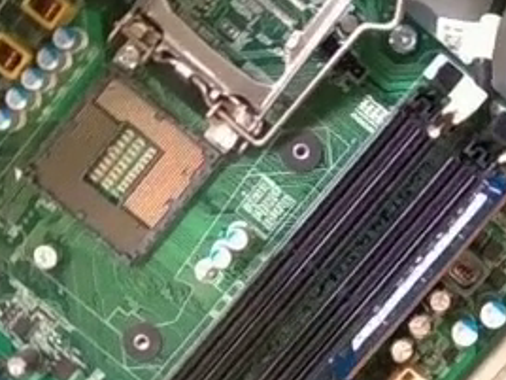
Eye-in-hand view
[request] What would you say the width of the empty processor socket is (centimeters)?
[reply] 4.0 centimetres
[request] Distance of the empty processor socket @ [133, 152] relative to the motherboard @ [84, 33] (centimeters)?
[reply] 3.7 centimetres
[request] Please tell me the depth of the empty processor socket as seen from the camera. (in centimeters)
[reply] 21.8 centimetres
